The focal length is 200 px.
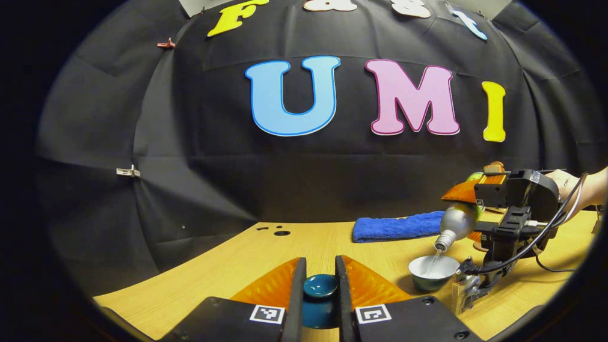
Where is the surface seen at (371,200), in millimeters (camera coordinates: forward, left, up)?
(667, -241, -122)

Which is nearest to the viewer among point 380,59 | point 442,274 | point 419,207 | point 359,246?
point 442,274

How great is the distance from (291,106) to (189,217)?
1.912 ft

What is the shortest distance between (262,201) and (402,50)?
867 millimetres

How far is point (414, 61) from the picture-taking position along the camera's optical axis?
55.0 centimetres

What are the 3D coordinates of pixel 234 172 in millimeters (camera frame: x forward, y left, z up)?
(676, 253, -5)

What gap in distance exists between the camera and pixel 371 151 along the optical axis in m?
0.63

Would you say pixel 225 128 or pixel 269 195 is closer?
pixel 225 128

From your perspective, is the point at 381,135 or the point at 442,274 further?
the point at 381,135

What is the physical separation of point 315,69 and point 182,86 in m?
0.53

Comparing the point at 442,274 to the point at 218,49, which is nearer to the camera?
the point at 442,274

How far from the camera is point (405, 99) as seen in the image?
0.58 m

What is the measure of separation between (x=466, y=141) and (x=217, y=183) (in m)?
0.99

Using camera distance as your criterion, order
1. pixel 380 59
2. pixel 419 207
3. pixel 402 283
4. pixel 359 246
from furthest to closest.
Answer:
pixel 419 207 → pixel 380 59 → pixel 359 246 → pixel 402 283

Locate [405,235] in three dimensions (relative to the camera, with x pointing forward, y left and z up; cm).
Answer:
(45.8, -27.5, -20.4)

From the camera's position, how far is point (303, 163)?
66.3 cm

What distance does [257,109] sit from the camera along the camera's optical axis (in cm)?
61.6

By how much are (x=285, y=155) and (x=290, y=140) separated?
0.06m

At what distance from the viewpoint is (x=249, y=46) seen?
591mm

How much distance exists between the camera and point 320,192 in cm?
68.3

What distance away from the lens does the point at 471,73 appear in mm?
509

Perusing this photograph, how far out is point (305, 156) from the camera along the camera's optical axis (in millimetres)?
656

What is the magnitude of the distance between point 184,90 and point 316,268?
0.81 meters
